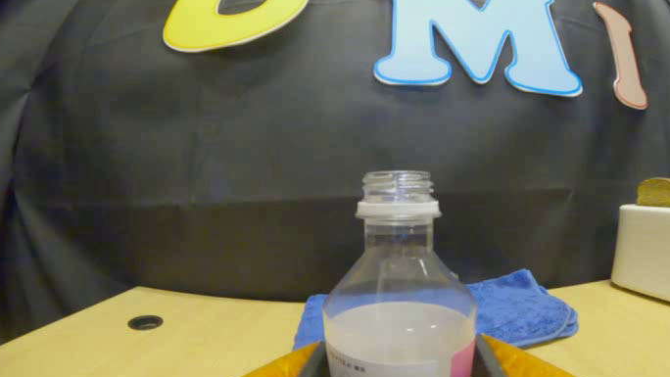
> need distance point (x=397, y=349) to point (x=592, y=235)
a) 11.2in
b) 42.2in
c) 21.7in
c
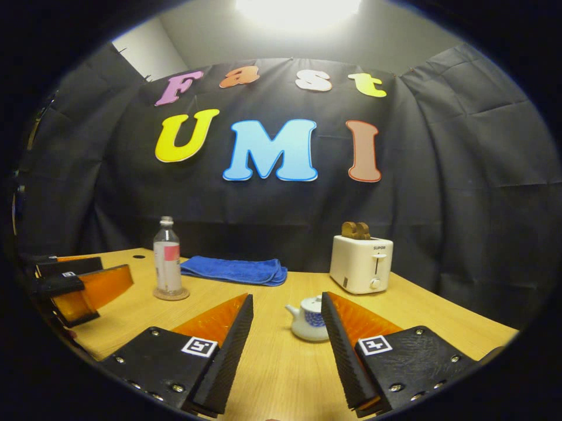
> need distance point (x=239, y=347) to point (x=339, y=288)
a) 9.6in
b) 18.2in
b
